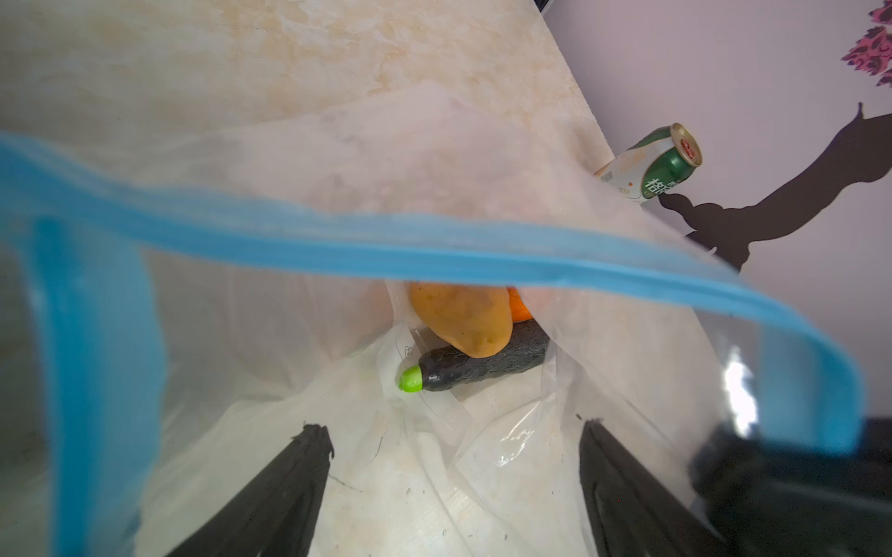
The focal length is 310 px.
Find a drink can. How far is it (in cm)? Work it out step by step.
Pixel: (652, 168)
Edge pixels: (636, 143), (668, 189)
Size in pixels = √((668 − 636)² + (189 − 143)²) = 56 px
Physical size ≈ 6.3 cm
Depth = focal length × physical size ÷ size in pixels = 310 × 6.3 ÷ 56 = 34.9 cm
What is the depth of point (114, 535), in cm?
15.7
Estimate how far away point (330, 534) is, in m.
0.194
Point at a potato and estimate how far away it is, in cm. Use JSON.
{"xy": [463, 318], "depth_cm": 21.7}
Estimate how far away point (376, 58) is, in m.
0.333
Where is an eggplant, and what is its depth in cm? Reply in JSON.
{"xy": [482, 367], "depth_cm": 24.1}
